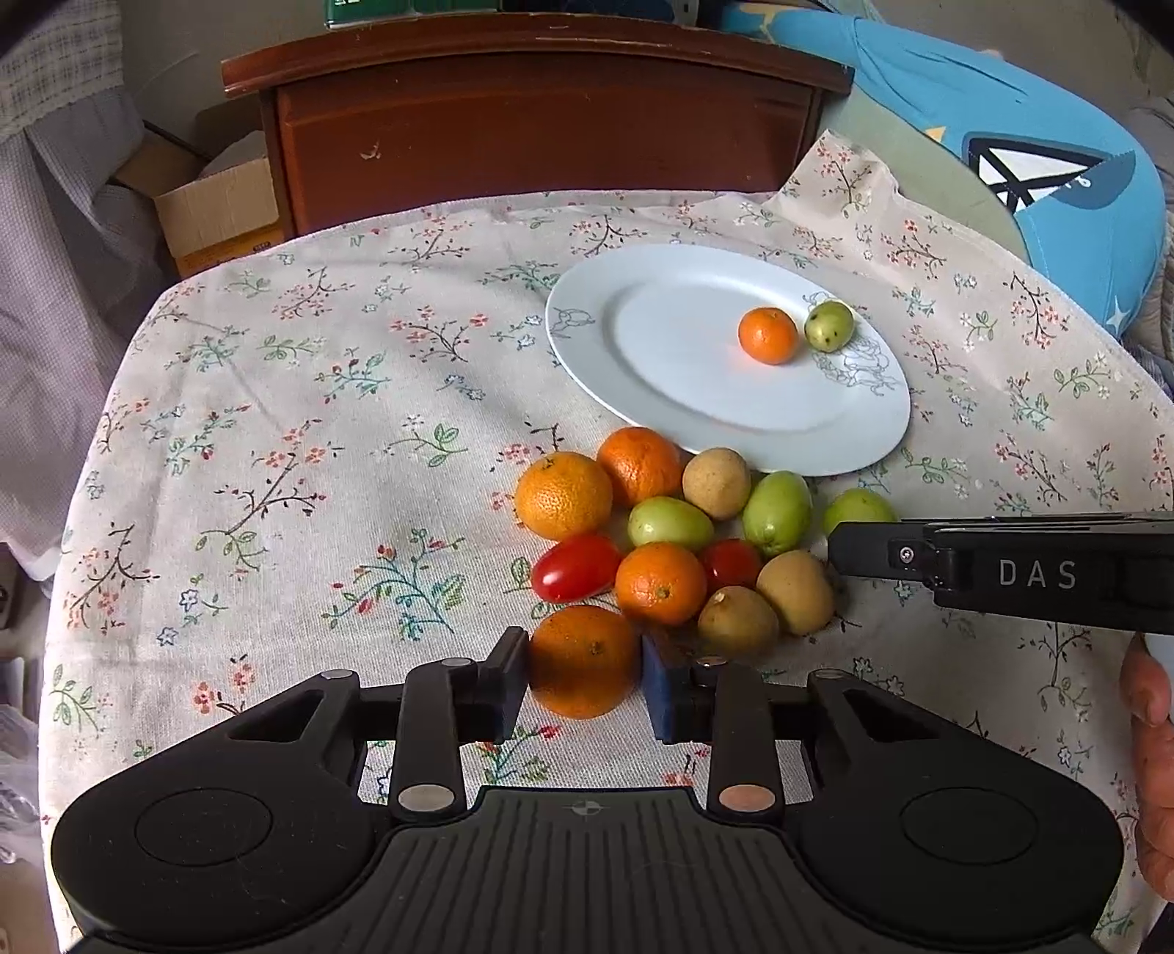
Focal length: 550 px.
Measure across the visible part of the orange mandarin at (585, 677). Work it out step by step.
Actual size ≈ 3.2 cm
Edge pixels: (585, 605), (585, 719)
Apparent size = 719 − 605 = 114 px
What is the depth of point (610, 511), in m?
0.193
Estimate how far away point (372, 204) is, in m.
0.331
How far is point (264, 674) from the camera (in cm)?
15.5
